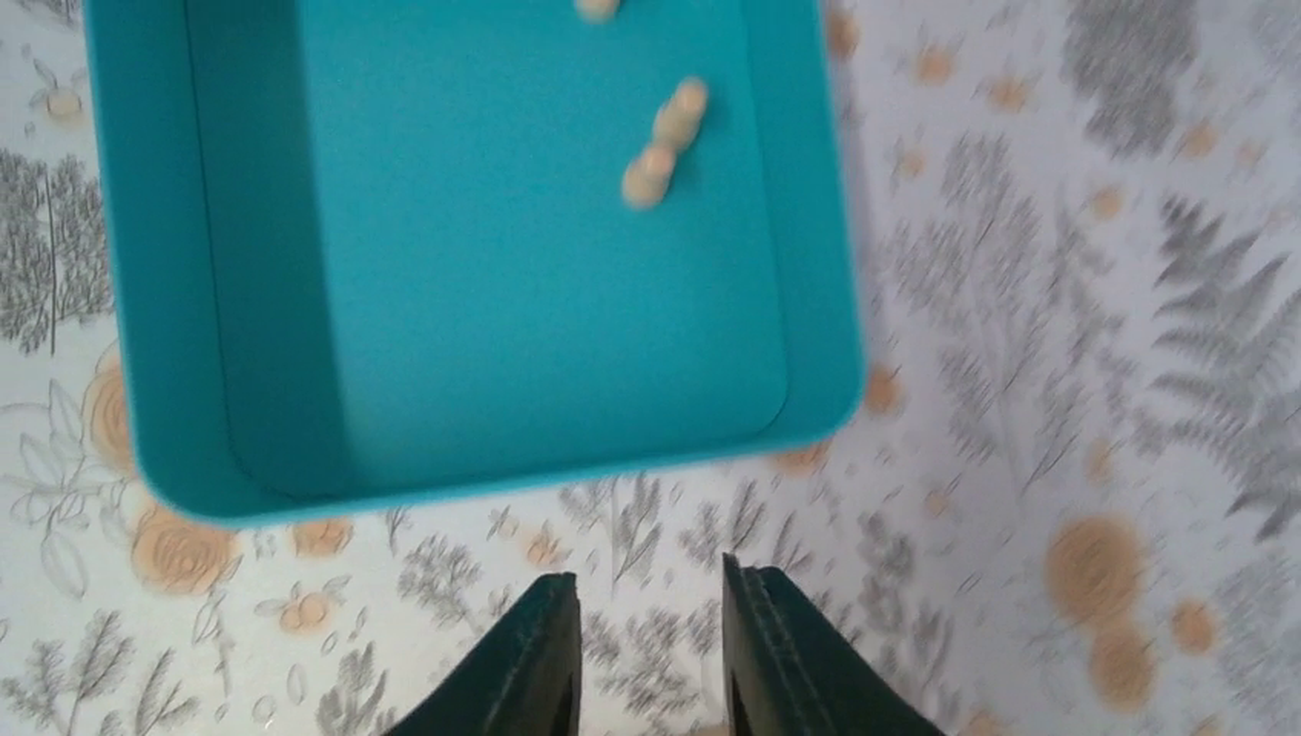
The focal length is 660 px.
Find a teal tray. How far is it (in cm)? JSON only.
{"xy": [422, 330], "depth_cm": 21.4}
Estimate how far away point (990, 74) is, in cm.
26.5
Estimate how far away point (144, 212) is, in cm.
16.7
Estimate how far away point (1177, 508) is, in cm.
27.5
